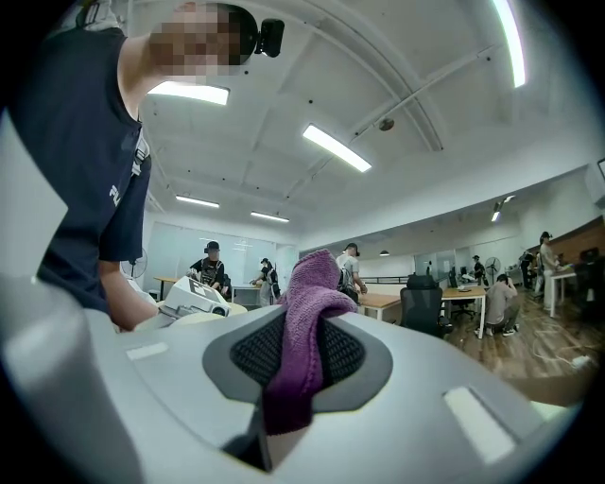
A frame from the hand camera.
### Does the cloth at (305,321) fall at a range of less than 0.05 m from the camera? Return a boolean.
False

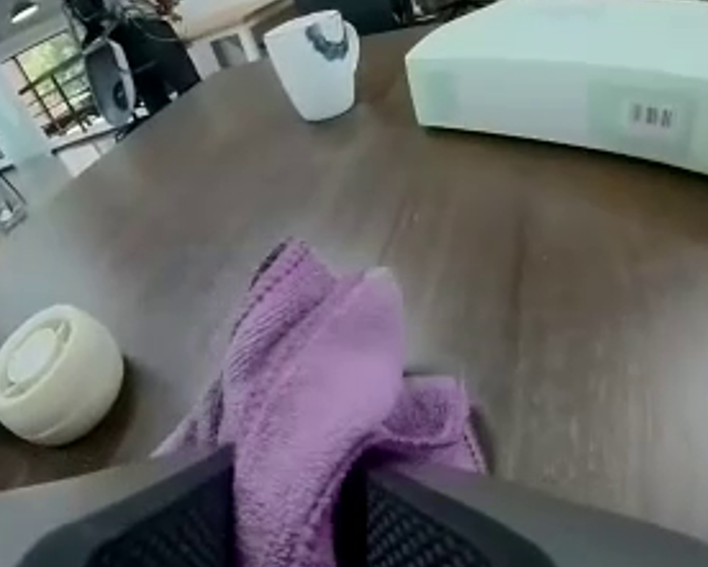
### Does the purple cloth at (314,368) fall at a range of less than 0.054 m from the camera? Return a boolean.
False

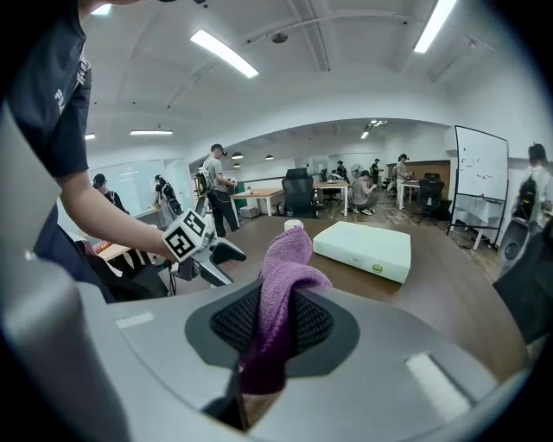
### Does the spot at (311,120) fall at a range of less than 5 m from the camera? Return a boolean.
True

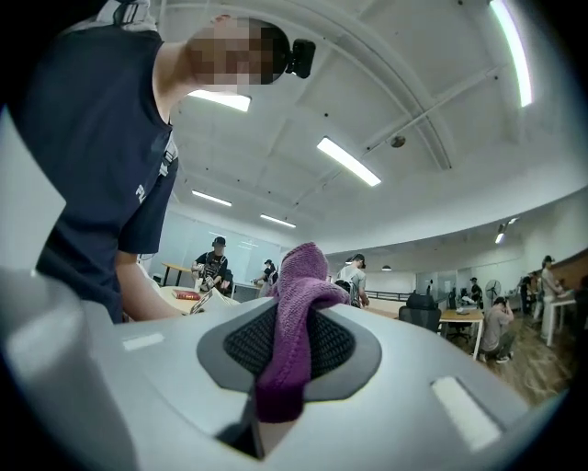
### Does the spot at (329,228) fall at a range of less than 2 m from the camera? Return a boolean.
False

